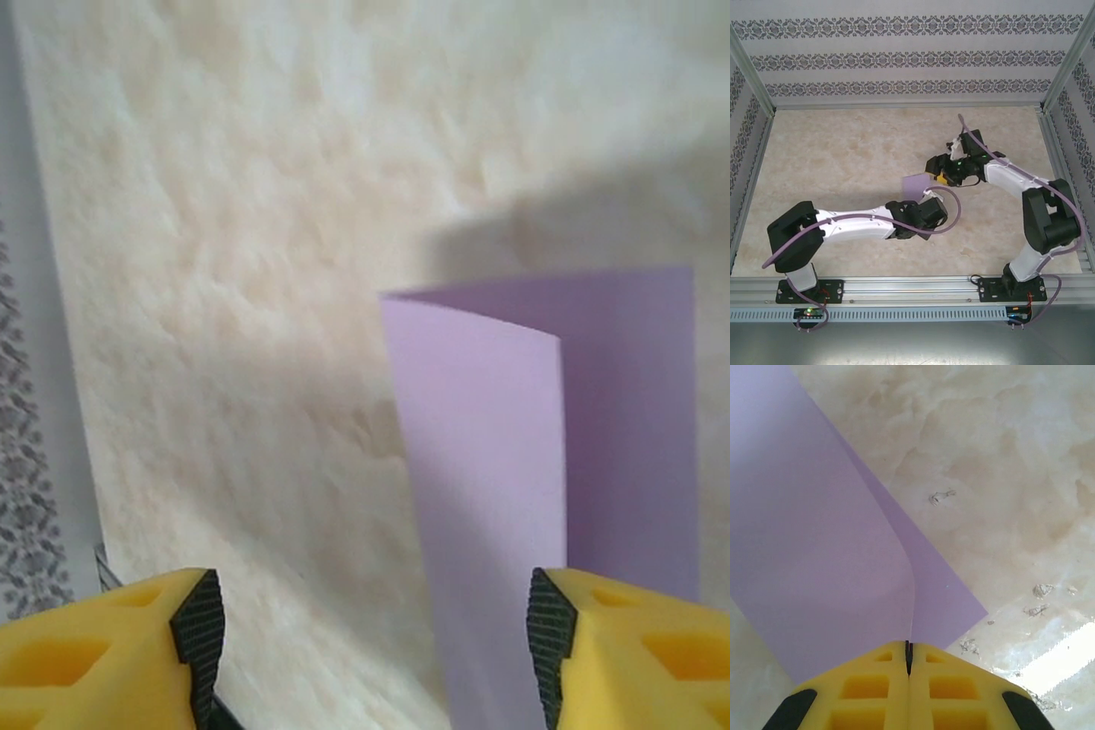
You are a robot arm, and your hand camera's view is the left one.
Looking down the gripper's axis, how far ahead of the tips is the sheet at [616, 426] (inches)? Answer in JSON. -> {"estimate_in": 3.1}
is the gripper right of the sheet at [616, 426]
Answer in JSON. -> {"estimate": false}
